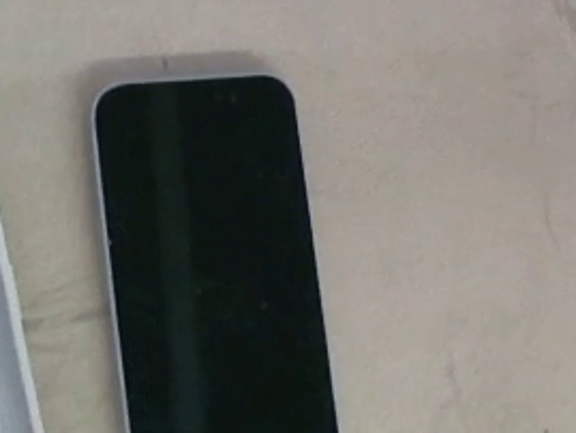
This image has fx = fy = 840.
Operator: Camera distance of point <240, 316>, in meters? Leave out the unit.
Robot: 0.286
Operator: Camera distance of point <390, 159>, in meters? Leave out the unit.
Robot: 0.319
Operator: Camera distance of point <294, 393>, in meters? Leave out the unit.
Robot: 0.292
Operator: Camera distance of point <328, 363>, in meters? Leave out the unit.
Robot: 0.297
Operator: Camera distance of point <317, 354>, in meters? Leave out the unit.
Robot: 0.296
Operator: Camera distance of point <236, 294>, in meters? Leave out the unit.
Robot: 0.286
